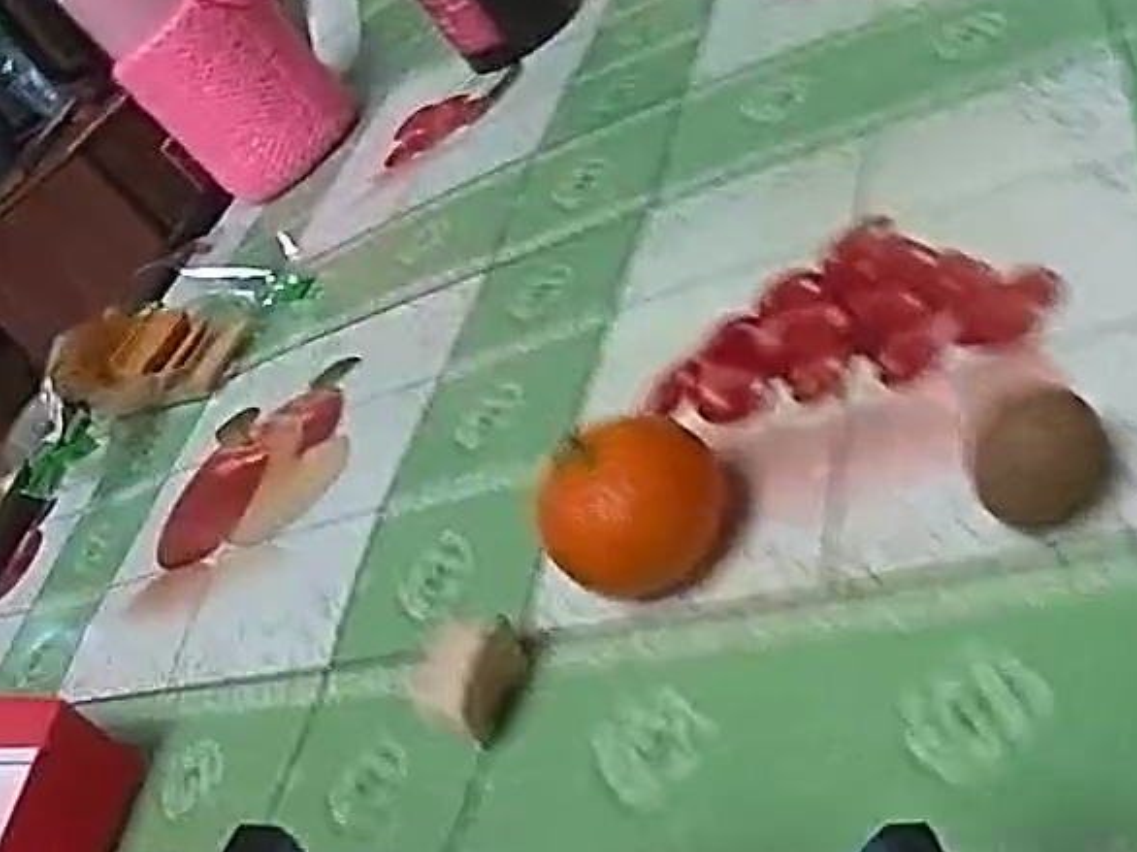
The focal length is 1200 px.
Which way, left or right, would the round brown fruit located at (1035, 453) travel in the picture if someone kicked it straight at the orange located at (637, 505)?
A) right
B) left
B
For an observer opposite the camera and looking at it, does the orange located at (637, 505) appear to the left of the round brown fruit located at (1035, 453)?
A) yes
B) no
B
